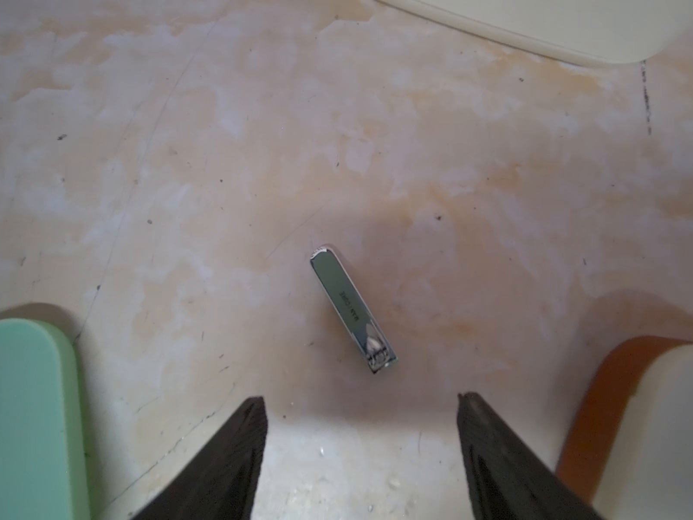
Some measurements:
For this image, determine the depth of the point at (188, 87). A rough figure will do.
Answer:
about 6 in
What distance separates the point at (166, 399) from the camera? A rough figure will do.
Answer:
about 5 in
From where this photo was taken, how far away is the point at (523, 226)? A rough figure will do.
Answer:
about 6 in
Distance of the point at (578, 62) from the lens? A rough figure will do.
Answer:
about 6 in
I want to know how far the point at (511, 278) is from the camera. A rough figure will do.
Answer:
about 6 in
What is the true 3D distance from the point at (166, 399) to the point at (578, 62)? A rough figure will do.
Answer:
about 10 in
